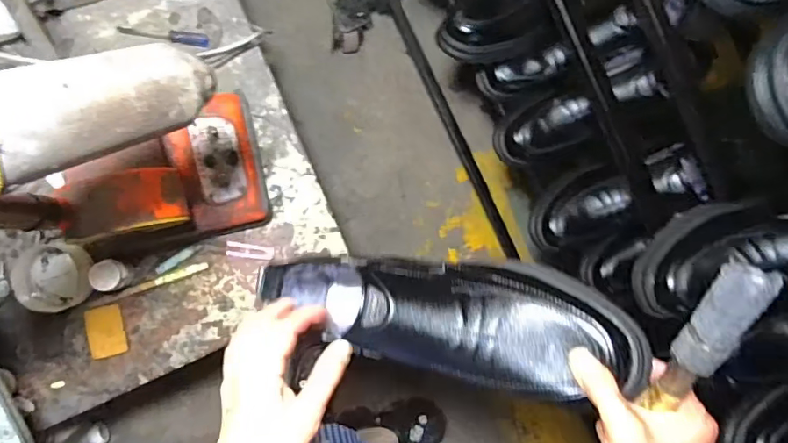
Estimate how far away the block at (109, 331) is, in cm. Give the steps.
Edges: (100, 306), (111, 357)
Actual size across the view ~ 7.5 cm
Size in the image = sqrt((111 - 100)**2 + (357 - 306)**2) = 52 px
Focal length ~ 510 px
Distance from the camera = focal length * actual size / size in the image = 510 * 7.5 / 52 = 73.6 cm
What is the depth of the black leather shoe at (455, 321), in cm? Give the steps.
Edges: (267, 266), (653, 364)
Actual size across the view ~ 32.7 cm
Size in the image = sqrt((653 - 267)**2 + (364 - 266)**2) = 398 px
Distance from the camera = focal length * actual size / size in the image = 510 * 32.7 / 398 = 41.9 cm
